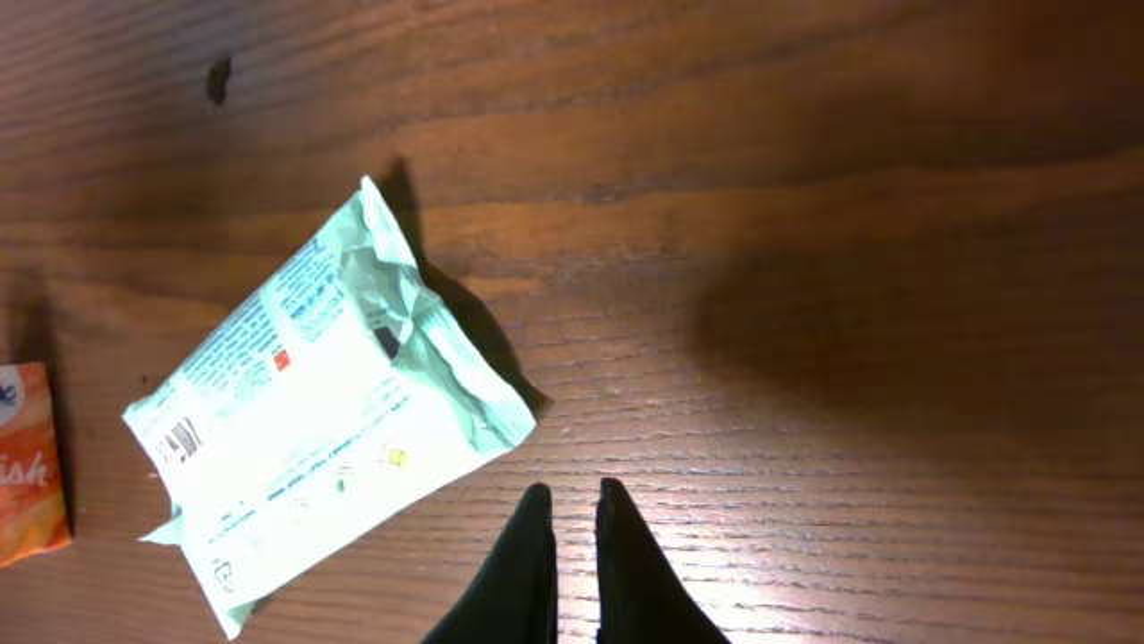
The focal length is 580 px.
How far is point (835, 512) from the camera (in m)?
0.131
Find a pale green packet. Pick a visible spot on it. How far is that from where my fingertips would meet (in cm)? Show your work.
Where the fingertips would meet: at (565, 532), depth ≈ 9.5 cm
Pale green packet: at (335, 403), depth ≈ 15.6 cm
Forward = object depth - fingertip depth = 15.6 - 9.5 = 6.1 cm
Right of the fingertips ≈ -6.2 cm
Down from the fingertips ≈ -1.2 cm
Total distance = √(forward² + right² + down²) = √(6.1² + (-6.2)² + (-1.2)²) = 8.8 cm
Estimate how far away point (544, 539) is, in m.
0.075
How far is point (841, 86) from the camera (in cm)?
12.8
